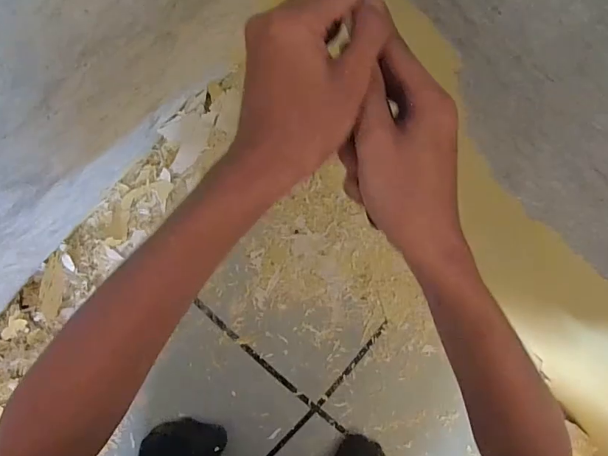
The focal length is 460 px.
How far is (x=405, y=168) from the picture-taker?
23.0cm

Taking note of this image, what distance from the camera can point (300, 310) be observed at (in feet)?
1.797

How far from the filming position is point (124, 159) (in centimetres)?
45.1

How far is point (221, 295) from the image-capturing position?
0.528 meters

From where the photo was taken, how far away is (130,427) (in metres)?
0.505

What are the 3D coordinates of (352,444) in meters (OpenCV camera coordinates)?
(0.069, 0.287, 0.554)

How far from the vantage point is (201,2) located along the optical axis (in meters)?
0.276

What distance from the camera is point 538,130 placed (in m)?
0.277

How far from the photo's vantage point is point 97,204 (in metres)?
0.494

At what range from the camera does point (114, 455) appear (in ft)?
1.631
